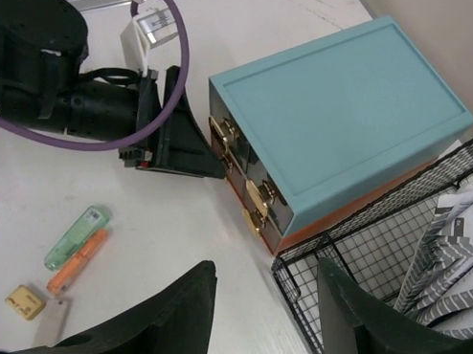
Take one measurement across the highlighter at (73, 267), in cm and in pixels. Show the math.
True size ~ 8.4 cm
Edge pixels: (52, 292), (106, 230)
Apparent size = sqrt((106 - 52)**2 + (292 - 230)**2) = 82 px
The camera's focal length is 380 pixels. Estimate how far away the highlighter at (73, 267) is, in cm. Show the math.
Distance from the camera = focal length * true size / apparent size = 380 * 8.4 / 82 = 38.9 cm
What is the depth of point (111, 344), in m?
0.07
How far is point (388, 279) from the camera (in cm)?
47.2
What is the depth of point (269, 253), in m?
0.46
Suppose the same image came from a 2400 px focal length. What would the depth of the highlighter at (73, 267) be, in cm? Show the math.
Distance from the camera = focal length * true size / apparent size = 2400 * 8.4 / 82 = 245.9 cm
